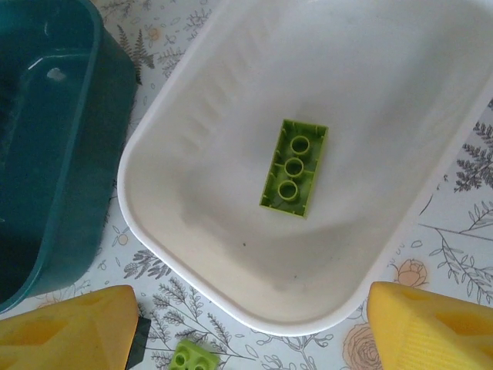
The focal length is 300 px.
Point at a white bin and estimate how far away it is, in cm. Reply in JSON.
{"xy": [232, 77], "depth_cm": 23.5}
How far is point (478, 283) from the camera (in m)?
0.185
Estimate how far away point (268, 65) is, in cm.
24.6
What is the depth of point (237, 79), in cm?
24.0
